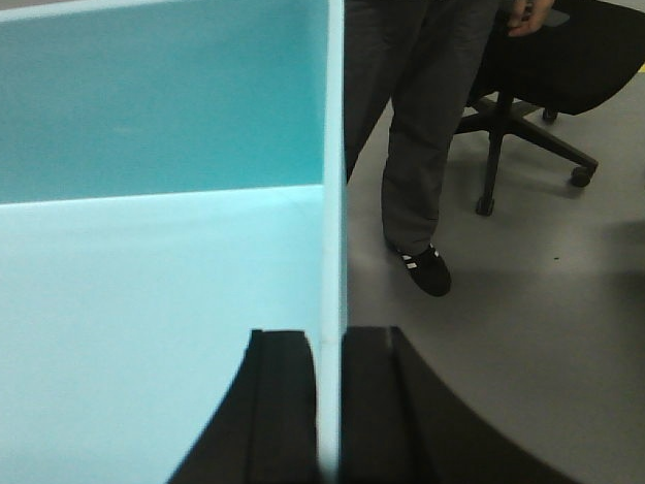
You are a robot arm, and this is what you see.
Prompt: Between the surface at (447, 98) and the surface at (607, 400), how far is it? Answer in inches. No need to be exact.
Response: 30 in

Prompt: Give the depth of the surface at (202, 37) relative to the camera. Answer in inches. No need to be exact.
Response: 9 in

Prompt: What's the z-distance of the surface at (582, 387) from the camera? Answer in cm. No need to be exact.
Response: 117 cm

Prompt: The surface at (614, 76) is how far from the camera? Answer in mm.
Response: 1214 mm

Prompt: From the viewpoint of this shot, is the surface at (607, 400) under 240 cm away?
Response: yes

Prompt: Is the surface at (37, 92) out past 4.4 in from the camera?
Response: yes

